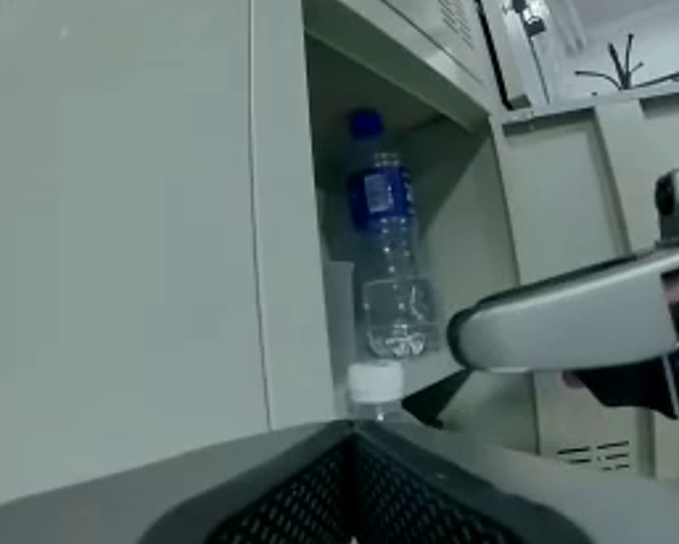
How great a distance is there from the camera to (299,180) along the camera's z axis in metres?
0.149

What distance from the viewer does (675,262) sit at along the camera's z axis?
0.109 m

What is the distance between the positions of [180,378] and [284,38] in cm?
13.9

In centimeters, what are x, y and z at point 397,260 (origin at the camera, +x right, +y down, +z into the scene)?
(5.0, -1.0, 34.4)

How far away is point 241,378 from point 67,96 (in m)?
0.094

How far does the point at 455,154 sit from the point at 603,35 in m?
6.253

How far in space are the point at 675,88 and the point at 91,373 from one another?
18.18 inches

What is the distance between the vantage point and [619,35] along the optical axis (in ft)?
13.844

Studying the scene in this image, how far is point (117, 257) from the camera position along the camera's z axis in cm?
9.7

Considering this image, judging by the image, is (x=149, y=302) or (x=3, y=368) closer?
(x=3, y=368)

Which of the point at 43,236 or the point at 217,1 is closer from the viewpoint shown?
the point at 43,236

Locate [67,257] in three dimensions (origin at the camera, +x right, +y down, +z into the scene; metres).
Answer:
(-0.066, -0.002, 0.087)

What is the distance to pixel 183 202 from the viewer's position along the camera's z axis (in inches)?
4.42

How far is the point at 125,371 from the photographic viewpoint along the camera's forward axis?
9.5 cm

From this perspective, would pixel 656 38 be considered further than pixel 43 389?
Yes

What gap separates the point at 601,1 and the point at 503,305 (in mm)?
6142

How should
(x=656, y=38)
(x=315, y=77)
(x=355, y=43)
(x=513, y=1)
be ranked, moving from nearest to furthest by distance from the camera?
(x=355, y=43)
(x=315, y=77)
(x=513, y=1)
(x=656, y=38)

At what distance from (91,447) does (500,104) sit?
0.430 meters

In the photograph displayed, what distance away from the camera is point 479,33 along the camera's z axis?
0.372 metres

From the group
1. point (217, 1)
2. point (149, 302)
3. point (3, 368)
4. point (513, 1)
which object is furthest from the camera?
point (513, 1)

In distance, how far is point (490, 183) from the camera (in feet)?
1.202

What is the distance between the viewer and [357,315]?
0.358 metres

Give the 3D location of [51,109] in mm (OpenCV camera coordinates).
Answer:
(-75, -40, 85)
